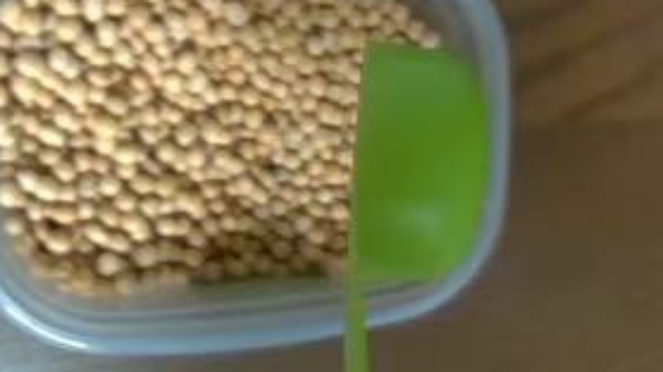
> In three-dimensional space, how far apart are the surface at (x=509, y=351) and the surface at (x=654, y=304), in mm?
roughly 81 mm
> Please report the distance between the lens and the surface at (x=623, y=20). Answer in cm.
roughly 34.1 cm
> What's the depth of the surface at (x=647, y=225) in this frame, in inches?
roughly 14.1 in
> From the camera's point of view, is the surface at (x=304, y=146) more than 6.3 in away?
yes
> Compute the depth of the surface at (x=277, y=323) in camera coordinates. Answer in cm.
roughly 22.8 cm
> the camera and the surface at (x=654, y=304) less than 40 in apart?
yes
